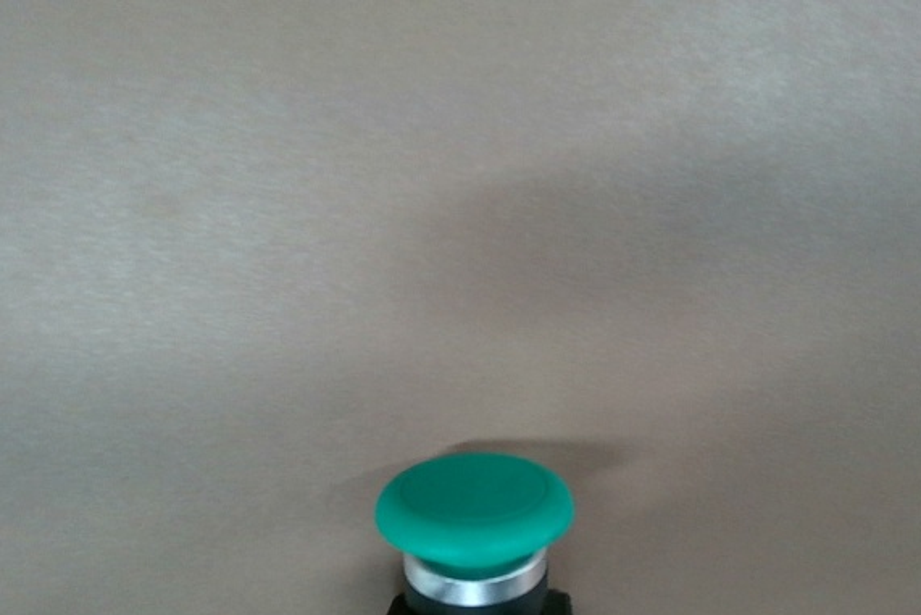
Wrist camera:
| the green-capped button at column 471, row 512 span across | 3.7 cm |
